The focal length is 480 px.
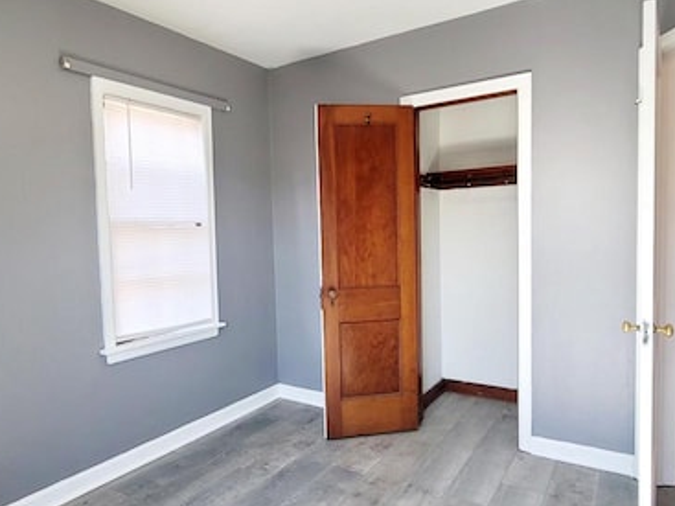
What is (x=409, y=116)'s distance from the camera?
10.3ft

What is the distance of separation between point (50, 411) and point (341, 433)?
67.7 inches

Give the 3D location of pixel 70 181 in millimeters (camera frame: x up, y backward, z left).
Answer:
(369, -2331, 1375)

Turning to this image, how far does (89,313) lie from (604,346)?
276cm

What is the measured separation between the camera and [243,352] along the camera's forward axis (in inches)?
136

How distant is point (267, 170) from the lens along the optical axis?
12.1 ft

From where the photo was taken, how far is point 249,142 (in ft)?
11.5

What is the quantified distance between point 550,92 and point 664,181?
0.74 m

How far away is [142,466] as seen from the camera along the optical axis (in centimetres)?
266

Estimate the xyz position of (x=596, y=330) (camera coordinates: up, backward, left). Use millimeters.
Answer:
(-418, -2710, -1384)

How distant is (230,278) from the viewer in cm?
334

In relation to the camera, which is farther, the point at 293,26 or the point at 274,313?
the point at 274,313

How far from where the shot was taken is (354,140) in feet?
10.1

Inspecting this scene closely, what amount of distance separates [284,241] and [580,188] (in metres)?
2.01

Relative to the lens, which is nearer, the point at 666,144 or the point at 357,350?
the point at 666,144

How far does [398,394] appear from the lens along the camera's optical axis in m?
3.22

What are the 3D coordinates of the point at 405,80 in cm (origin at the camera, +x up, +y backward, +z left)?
(115, -321, -43)

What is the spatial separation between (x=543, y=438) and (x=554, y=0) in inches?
97.1

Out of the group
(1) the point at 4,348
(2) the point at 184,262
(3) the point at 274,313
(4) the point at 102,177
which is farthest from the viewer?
(3) the point at 274,313

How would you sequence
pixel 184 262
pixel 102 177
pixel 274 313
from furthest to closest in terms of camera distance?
pixel 274 313, pixel 184 262, pixel 102 177

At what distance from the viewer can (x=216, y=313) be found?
10.5 ft

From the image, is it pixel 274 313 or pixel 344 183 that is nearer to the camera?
pixel 344 183

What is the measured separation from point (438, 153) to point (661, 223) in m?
1.75
